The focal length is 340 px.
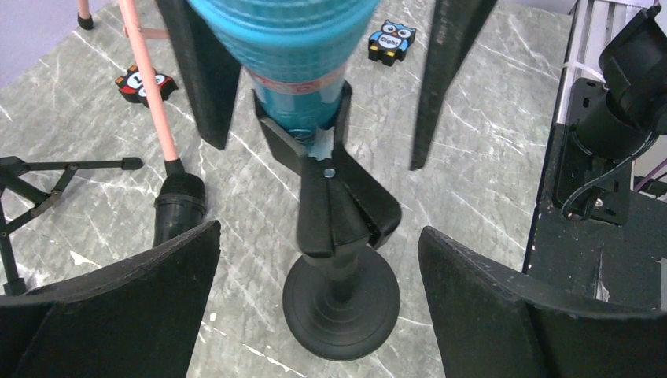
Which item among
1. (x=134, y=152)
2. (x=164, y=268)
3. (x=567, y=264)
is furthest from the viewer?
(x=134, y=152)

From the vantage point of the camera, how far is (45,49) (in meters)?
0.506

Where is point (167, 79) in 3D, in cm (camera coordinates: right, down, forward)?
(-21.8, -14.7, 44.7)

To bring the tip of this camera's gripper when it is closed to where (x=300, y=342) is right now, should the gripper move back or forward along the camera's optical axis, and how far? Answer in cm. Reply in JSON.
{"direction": "forward", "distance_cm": 15.5}

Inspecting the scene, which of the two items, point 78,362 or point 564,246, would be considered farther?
point 564,246

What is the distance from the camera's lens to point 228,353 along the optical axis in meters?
0.304

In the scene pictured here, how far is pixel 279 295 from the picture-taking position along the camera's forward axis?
1.073ft

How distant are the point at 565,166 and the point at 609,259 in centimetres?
10.5

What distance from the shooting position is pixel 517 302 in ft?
0.232

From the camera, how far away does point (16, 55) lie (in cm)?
47.9

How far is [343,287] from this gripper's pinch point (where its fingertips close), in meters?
0.165

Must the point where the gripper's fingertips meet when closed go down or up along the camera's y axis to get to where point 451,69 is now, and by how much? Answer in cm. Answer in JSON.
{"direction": "up", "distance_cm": 5.0}

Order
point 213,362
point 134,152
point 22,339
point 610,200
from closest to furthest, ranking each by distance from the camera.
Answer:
point 22,339, point 213,362, point 610,200, point 134,152

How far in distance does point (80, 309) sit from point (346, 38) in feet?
0.268

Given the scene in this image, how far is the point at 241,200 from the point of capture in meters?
0.378

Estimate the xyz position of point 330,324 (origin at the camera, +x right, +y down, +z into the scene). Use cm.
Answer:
(-0.2, 11.8, 30.3)

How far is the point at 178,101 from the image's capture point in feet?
1.483

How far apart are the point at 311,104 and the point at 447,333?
0.295 ft

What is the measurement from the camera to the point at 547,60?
46.7 cm

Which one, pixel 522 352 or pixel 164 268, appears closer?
pixel 522 352

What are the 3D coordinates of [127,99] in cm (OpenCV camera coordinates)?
(-27.4, -12.2, 45.1)

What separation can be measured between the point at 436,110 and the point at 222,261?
30.1 centimetres

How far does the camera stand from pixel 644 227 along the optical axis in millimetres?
342

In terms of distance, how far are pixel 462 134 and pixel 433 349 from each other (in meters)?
0.247

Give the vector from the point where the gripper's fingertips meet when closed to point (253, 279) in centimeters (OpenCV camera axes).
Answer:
(-7.2, 7.0, 18.6)

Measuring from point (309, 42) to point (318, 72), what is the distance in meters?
0.018
